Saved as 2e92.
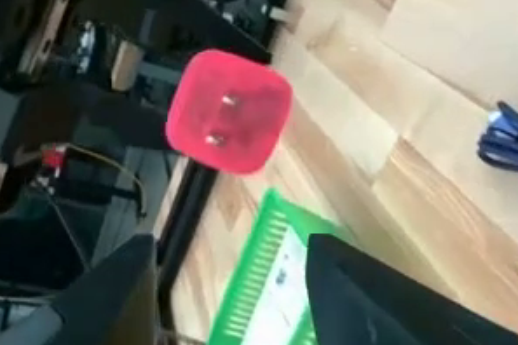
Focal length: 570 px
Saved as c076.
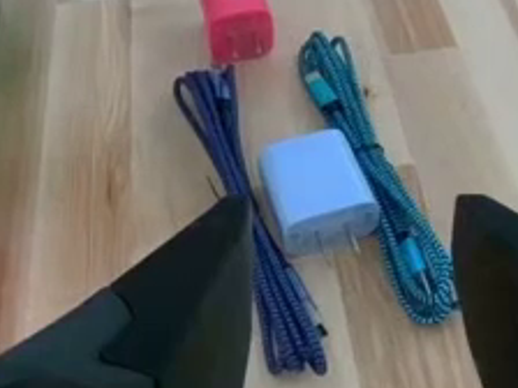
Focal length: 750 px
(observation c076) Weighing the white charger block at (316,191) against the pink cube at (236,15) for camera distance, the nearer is the white charger block.
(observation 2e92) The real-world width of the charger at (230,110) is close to 3 cm.
